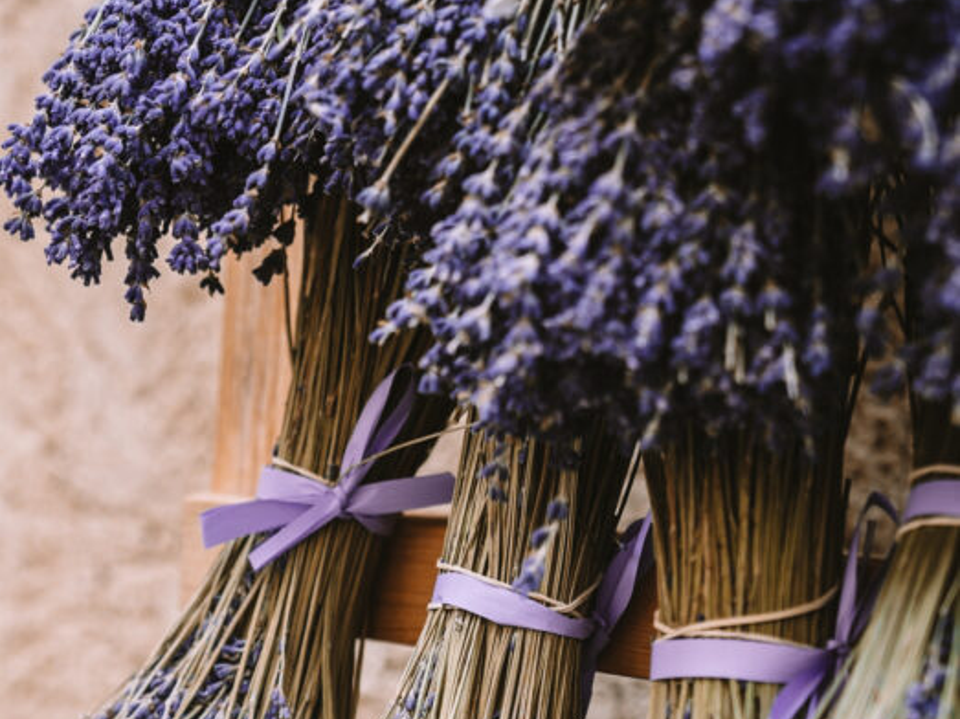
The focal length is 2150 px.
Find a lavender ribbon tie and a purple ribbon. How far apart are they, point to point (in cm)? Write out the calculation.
Lavender ribbon tie: pixel (828, 653), depth ≈ 68.5 cm
Purple ribbon: pixel (781, 653), depth ≈ 68.4 cm
Gap across the image ≈ 1.6 cm
Depth gap = 68.5 - 68.4 = 0.1 cm
Total distance = sqrt(gap across the image^2 + depth gap^2) = sqrt(1.6^2 + 0.1^2) = 1.6 cm
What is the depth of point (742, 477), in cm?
68.0
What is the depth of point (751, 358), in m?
0.625
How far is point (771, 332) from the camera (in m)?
0.619
